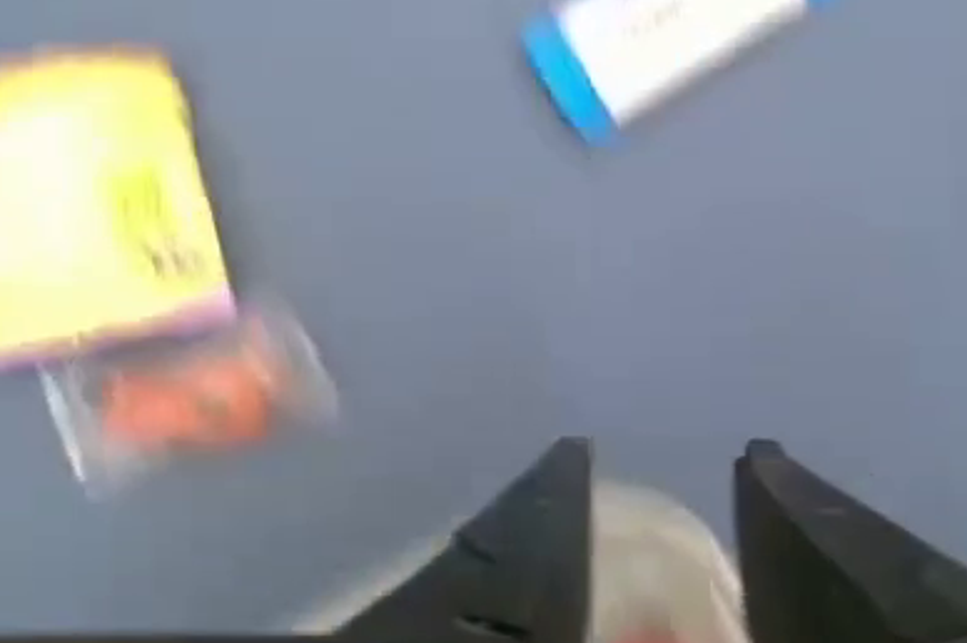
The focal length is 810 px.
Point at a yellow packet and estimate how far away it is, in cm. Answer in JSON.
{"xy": [38, 160], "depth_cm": 21.3}
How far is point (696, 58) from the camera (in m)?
0.240
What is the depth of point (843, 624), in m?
0.070
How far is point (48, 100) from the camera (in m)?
0.214
